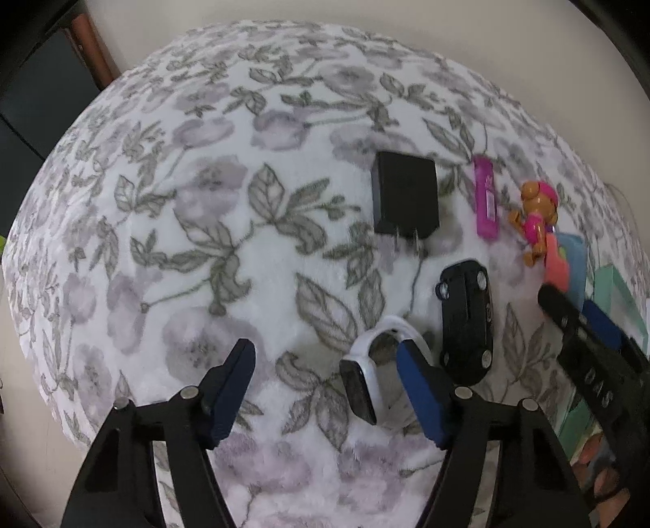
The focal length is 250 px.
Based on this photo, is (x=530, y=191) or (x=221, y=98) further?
(x=221, y=98)

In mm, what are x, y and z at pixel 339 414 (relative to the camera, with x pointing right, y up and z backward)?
(9, -80, -133)

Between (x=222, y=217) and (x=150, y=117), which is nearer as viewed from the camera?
(x=222, y=217)

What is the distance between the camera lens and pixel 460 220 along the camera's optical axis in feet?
0.541

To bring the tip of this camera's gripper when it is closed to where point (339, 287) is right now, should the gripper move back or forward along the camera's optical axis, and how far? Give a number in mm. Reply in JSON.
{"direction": "forward", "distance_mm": 21}

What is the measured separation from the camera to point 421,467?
123mm

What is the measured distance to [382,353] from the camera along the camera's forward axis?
5.62 inches

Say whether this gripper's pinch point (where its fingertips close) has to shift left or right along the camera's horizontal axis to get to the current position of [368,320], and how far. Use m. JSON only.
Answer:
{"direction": "right", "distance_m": 0.027}

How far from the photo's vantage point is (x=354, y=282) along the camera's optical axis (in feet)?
0.501

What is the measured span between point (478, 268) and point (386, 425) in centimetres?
10.8

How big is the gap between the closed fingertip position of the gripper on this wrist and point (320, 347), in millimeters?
14

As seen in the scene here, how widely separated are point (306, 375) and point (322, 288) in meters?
0.053

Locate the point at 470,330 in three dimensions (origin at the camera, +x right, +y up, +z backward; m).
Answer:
(0.084, -0.029, -0.124)

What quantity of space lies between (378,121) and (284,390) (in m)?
0.226

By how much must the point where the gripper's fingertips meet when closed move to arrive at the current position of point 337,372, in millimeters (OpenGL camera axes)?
(8, -20, -9)

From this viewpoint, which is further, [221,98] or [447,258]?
[221,98]

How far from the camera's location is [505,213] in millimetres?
168

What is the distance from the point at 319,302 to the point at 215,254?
76 mm

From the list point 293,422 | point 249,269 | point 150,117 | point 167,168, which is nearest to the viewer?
point 293,422

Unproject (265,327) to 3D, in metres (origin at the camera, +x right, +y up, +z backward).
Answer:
(-0.035, -0.029, -0.145)

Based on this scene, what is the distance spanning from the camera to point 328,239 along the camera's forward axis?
0.522 ft

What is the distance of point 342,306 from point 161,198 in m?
0.168

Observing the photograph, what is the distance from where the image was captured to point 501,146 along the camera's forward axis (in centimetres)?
18.9

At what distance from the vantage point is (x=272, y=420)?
131mm

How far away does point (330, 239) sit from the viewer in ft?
0.522

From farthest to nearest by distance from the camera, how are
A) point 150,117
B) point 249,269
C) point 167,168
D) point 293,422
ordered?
point 150,117 → point 167,168 → point 249,269 → point 293,422

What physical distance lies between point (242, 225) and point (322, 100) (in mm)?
148
